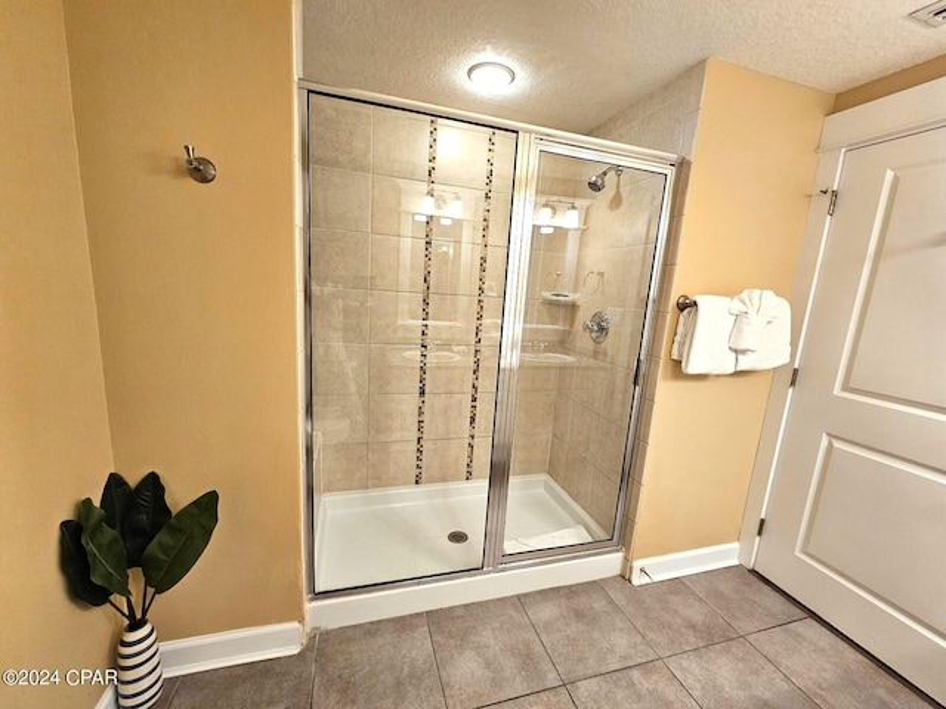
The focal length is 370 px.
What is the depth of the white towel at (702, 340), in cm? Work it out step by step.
Opposite edges: (701, 294), (701, 375)
Real span: about 34.0 cm
Apparent span = 375 - 294 = 81 px
Depth = focal length * real span / apparent span = 370 * 34.0 / 81 = 155.3 cm
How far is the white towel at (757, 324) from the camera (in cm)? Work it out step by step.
Opposite edges: (755, 288), (755, 351)
Real span: about 26.6 cm
Apparent span = 351 - 288 = 63 px
Depth = focal length * real span / apparent span = 370 * 26.6 / 63 = 156.2 cm
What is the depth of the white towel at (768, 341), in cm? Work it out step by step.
Opposite edges: (783, 300), (783, 365)
Real span: about 28.9 cm
Apparent span = 365 - 300 = 65 px
Depth = focal length * real span / apparent span = 370 * 28.9 / 65 = 164.5 cm
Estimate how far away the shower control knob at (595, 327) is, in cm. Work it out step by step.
Opposite edges: (596, 311), (596, 344)
Real span: about 18.4 cm
Apparent span = 344 - 311 = 33 px
Depth = focal length * real span / apparent span = 370 * 18.4 / 33 = 206.3 cm
